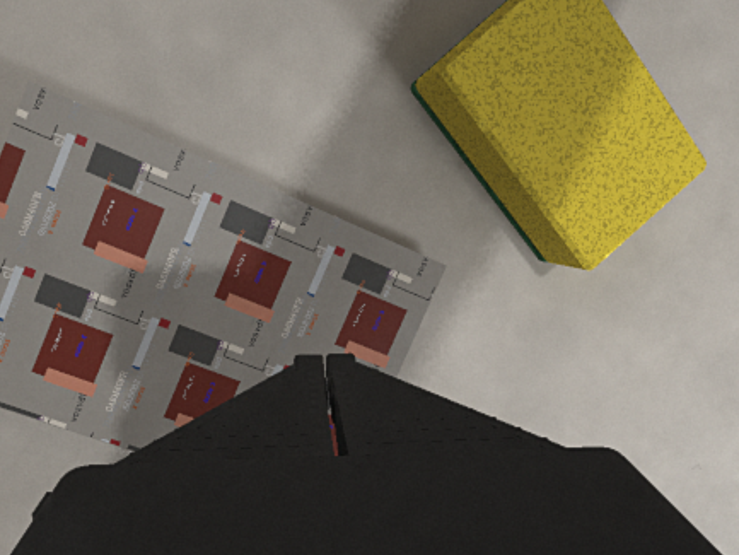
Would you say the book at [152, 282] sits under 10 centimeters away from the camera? No
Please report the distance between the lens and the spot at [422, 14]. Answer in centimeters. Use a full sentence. Relative to the camera, the spot at [422, 14] sits at a depth of 23.2 centimeters.
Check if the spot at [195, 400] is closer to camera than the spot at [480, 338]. Yes
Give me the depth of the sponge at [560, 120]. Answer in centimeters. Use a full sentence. By my estimate, the sponge at [560, 120] is 21.6 centimeters from the camera.
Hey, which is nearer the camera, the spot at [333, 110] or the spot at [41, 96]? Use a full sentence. In this photo, of the spot at [333, 110] and the spot at [41, 96], the one closer to the camera is the spot at [41, 96].
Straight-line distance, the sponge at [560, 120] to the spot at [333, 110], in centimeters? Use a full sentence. A string stretched from the sponge at [560, 120] to the spot at [333, 110] would measure 9.3 centimeters.
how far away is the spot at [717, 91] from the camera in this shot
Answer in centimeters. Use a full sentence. In camera coordinates, the spot at [717, 91] has a depth of 27.5 centimeters.
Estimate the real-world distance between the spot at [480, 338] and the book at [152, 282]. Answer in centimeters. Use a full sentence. The spot at [480, 338] and the book at [152, 282] are 15.7 centimeters apart.
